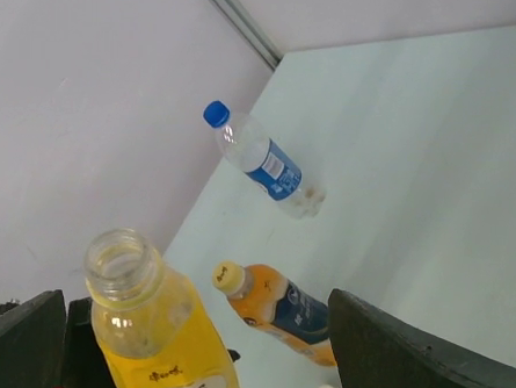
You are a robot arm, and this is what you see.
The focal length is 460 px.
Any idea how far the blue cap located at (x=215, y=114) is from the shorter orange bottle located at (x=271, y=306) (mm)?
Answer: 257
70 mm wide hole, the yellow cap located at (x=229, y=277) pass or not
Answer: yes
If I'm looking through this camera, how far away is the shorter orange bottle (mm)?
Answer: 453
